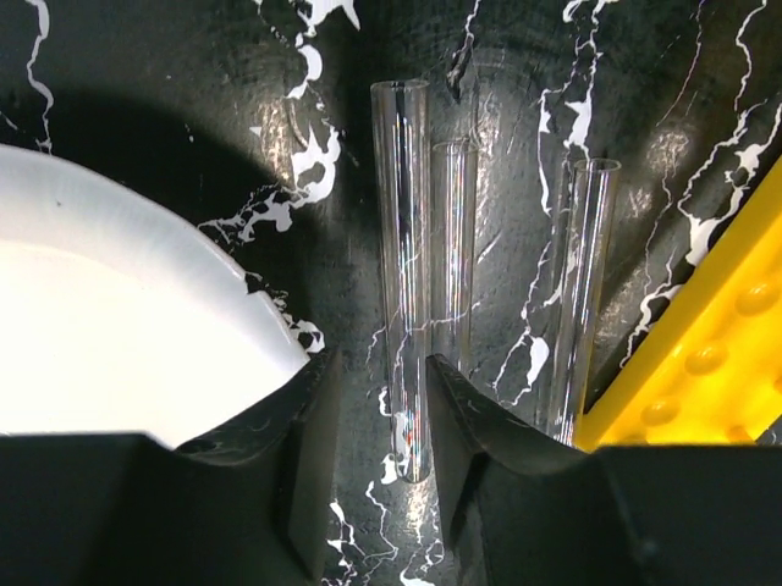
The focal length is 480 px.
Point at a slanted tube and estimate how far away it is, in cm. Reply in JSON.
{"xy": [595, 176], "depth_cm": 16.9}
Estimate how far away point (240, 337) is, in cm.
15.4
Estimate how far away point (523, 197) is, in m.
0.17
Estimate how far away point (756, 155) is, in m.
0.17
